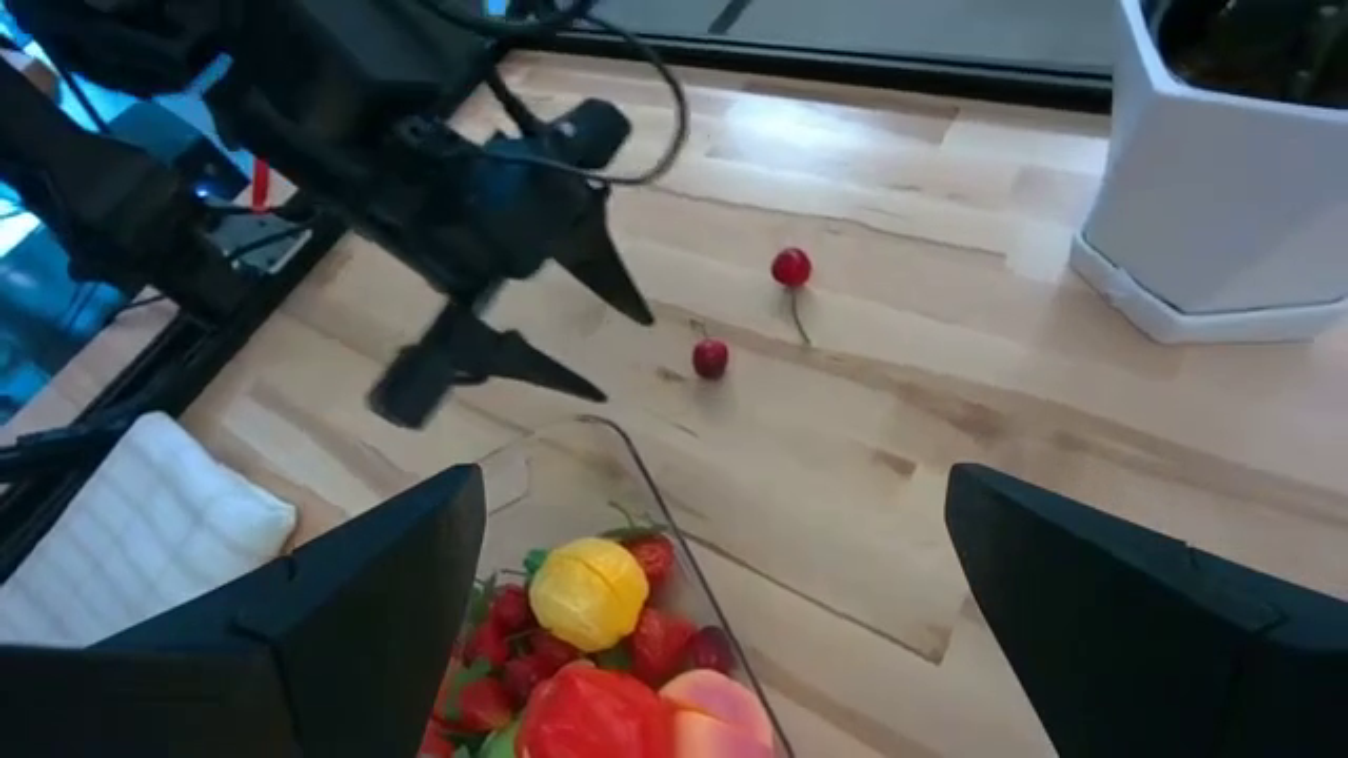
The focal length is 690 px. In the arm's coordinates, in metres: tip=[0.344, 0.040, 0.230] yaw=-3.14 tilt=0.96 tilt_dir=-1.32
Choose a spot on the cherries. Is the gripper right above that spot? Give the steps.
Cherries: at (708, 361)
Where the gripper would land: (873, 694)
Gap right in the image ≈ -0.067 m
Gap up in the image ≈ 0.180 m
Image right, in the arm's axes = (cos(yaw), sin(yaw)) = (cos(-3.14), sin(-3.14)) = (-1.000, -0.002)
Image up, in the arm's axes = (-sin(yaw), cos(yaw)) = (0.002, -1.000)
Move = gap right × image right + gap up × image up = -0.067 × (-1.000, -0.002) + 0.180 × (0.002, -1.000) = (0.067, -0.180) m
Target = tip + move = (0.344, 0.040) + (0.067, -0.180) = (0.411, -0.140) m
Distance to move = √(0.067² + (-0.180)²) = 0.192 m
Lined up (within 0.02 m)? 0.192 ≥ 0.02, so no
